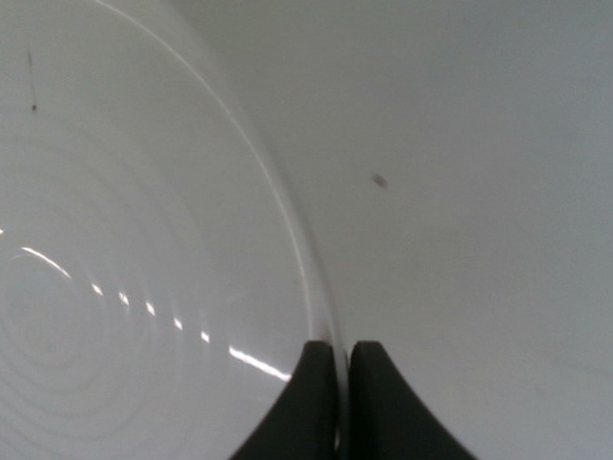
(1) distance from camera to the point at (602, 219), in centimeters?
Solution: 19.7 centimeters
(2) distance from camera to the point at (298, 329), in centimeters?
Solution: 14.1 centimeters
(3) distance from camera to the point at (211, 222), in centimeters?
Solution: 13.8 centimeters
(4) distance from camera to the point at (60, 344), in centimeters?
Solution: 15.1 centimeters
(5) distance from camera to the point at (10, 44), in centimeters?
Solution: 13.2 centimeters
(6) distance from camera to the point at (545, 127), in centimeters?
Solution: 19.7 centimeters
